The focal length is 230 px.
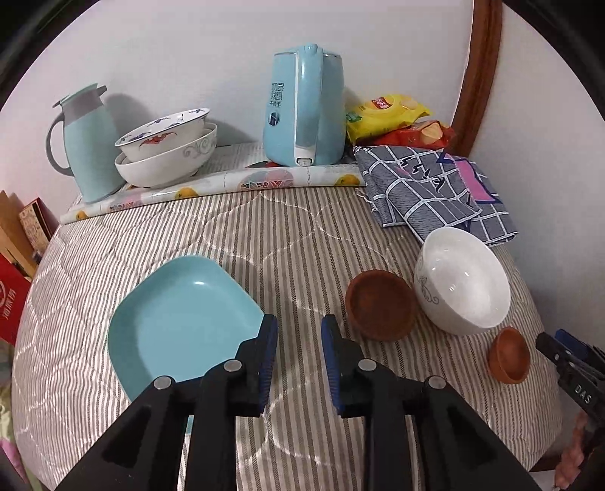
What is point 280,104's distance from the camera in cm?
28.7

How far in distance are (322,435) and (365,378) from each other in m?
0.135

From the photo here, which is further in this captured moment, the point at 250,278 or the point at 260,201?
the point at 260,201

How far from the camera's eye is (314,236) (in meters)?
0.285

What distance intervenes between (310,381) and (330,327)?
110 mm

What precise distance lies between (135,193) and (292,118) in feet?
0.913

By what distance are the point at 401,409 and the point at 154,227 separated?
0.349 m

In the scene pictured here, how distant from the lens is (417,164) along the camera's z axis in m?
0.300

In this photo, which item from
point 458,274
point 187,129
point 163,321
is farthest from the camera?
point 187,129

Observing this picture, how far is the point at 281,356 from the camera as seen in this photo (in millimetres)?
198

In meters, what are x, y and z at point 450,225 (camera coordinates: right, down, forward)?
(0.180, -0.044, 0.230)

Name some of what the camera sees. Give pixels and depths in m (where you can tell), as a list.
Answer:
- teal thermos jug (87,140)
- white bowl (463,285): 0.224 m
- larger brown bowl (380,304): 0.213 m
- blue kettle (302,113): 0.241 m
- light blue square plate (181,321): 0.197 m

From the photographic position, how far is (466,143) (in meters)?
0.439

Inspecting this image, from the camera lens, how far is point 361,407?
6.3 centimetres

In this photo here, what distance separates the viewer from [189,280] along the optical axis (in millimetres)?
210

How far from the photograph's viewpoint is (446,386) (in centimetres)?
5.9

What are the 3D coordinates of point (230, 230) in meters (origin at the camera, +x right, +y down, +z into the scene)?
(-0.087, -0.041, 0.286)

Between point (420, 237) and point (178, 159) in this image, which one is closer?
point (420, 237)
